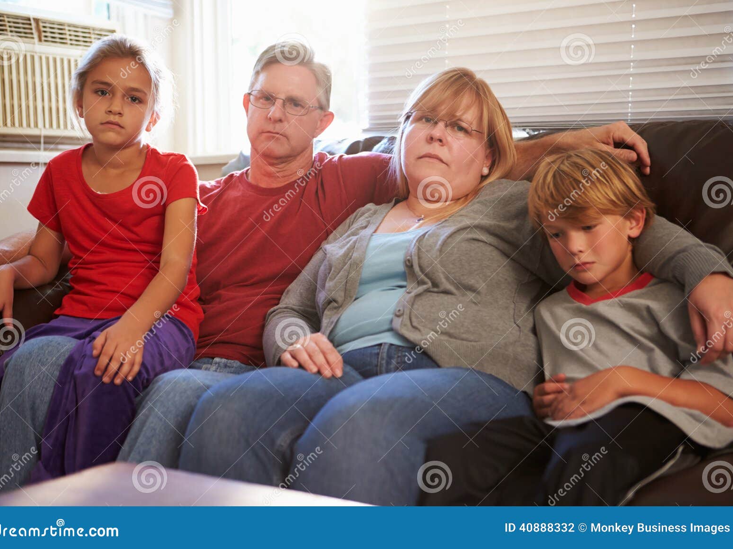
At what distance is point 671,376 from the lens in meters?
1.07

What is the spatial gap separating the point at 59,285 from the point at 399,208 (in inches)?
32.8

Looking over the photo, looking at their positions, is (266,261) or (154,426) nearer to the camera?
(154,426)

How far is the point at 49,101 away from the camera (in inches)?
90.0

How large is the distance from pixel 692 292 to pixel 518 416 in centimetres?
35

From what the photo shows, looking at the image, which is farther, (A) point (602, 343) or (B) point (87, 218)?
(B) point (87, 218)

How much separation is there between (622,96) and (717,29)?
0.98 feet

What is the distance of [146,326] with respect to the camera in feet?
4.52

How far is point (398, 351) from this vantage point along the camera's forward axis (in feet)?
4.17

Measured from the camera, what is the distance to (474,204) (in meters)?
1.41

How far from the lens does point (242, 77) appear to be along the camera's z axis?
284 centimetres

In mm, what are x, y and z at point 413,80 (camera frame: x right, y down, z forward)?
(163, -674, 2303)

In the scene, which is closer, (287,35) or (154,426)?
(154,426)

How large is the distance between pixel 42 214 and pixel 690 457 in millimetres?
1452

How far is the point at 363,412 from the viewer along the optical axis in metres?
1.06

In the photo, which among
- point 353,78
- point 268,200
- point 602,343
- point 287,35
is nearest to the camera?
point 602,343

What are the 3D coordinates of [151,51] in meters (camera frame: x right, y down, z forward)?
(-0.53, -0.56, 1.65)

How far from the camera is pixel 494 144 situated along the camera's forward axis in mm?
1473

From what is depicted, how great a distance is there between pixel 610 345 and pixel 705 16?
127 cm

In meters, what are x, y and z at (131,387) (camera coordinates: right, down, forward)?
(-0.46, 0.22, 1.30)

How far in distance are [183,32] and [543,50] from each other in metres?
1.52

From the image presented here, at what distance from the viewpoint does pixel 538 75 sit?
213 centimetres

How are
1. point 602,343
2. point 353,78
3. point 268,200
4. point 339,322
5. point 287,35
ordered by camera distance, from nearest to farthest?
point 602,343 → point 339,322 → point 268,200 → point 287,35 → point 353,78
